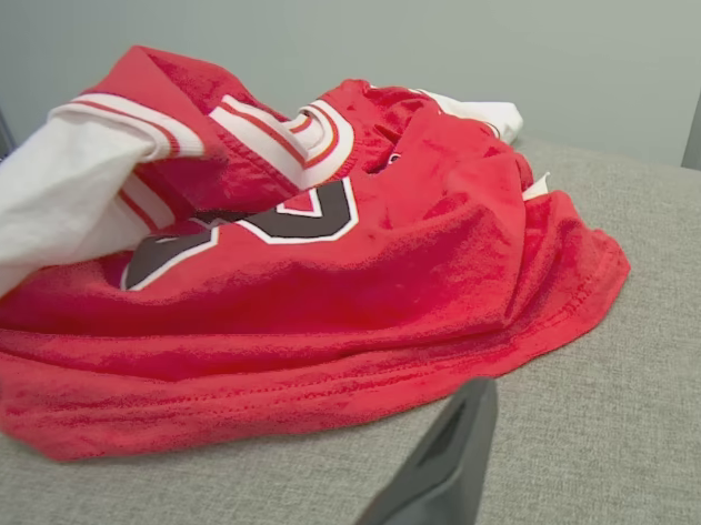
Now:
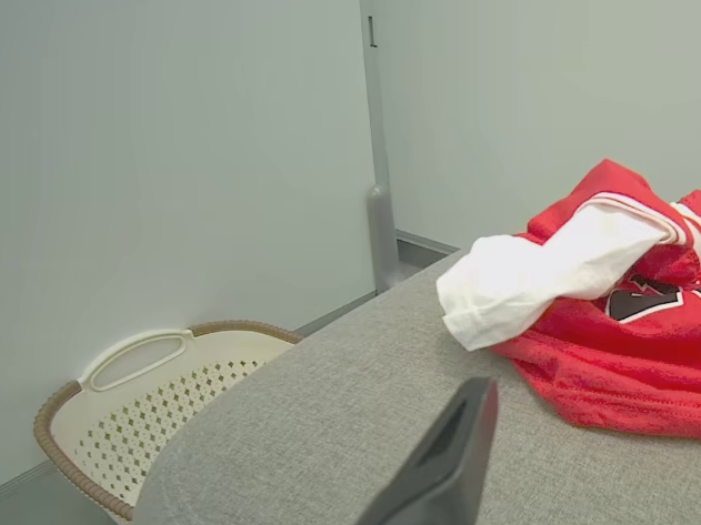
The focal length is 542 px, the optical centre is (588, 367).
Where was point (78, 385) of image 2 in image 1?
out of view
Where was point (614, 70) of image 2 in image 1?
out of view
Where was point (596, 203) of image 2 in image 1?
[62, 113]
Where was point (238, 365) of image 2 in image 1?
out of view
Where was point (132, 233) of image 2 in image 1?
out of view
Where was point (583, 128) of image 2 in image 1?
[255, 26]
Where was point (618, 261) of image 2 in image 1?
[77, 199]
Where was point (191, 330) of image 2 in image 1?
out of view
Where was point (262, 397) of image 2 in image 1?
out of view
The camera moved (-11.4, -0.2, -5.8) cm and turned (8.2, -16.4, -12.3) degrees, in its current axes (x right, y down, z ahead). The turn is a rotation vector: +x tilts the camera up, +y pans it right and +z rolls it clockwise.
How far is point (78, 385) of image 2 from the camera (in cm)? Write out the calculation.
Match in image 1: out of view, so can't triangulate
Depth by eye ≈ 52.8 cm
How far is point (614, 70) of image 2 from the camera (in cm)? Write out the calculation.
Match in image 1: out of view, so can't triangulate
Depth by eye ≈ 81.0 cm
